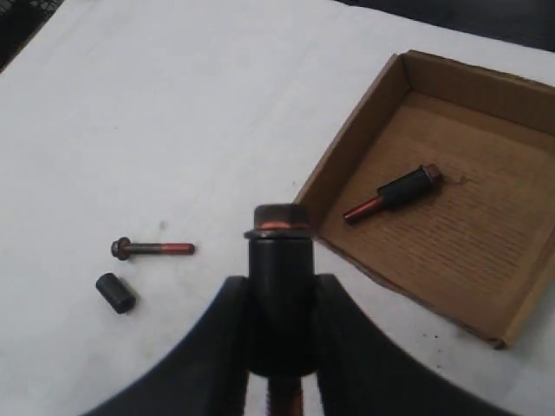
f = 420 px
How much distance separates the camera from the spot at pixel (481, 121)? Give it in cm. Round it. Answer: 32 centimeters
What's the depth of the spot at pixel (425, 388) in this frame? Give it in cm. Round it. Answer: 7 centimeters
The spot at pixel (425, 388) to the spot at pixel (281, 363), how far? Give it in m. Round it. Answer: 0.05 meters
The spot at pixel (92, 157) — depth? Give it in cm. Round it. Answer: 46 centimeters
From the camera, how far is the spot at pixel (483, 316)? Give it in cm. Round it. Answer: 27 centimeters
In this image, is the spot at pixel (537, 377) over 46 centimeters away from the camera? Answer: no
